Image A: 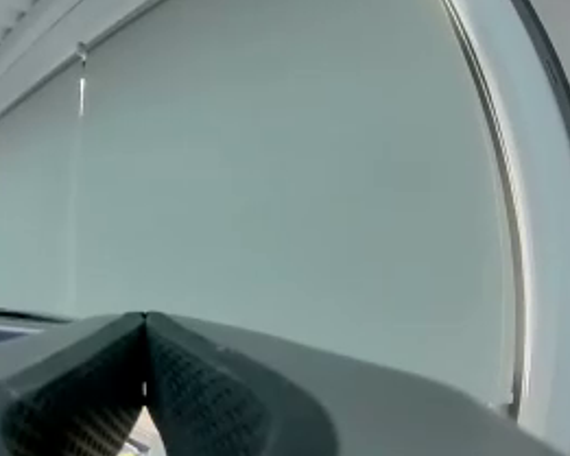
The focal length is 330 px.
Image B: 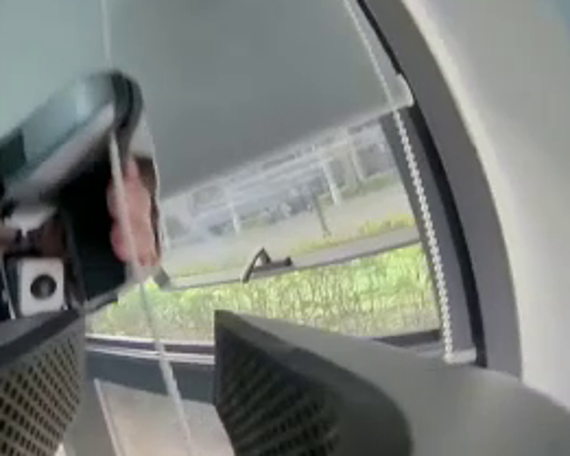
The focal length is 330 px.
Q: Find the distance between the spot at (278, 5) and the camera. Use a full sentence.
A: The depth of the spot at (278, 5) is 27.6cm.
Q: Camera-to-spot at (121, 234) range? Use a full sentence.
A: From the viewpoint of this photo, the spot at (121, 234) is 16.2cm away.
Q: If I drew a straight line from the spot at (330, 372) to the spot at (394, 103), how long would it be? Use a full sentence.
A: The estimated distance from the spot at (394, 103) to the spot at (330, 372) is 23.9cm.
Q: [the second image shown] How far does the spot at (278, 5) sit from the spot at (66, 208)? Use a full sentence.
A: The straight-line distance between the spot at (66, 208) and the spot at (278, 5) is 26.3cm.
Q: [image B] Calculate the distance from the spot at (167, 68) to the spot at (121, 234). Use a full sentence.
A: The actual distance between the spot at (167, 68) and the spot at (121, 234) is close to 26.3cm.
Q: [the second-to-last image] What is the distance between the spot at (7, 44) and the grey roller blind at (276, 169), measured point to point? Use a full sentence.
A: Measured in 3D, the distance from the spot at (7, 44) to the grey roller blind at (276, 169) is 206.4cm.
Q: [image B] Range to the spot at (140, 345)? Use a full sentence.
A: Seen from the camera, the spot at (140, 345) lies at a depth of 56.1cm.
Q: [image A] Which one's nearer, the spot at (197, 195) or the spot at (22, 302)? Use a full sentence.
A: The nearer to the camera, of the spot at (197, 195) and the spot at (22, 302), is the spot at (197, 195).
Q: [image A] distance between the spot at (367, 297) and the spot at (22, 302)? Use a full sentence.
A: The real-world distance between the spot at (367, 297) and the spot at (22, 302) is approximately 191.5cm.
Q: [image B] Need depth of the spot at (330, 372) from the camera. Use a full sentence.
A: The camera sees the spot at (330, 372) at a depth of 8.2cm.
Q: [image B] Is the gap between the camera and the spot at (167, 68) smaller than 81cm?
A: Yes
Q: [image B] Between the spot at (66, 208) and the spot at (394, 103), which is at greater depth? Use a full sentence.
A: Of the spot at (66, 208) and the spot at (394, 103), the camera is farther from the spot at (394, 103).
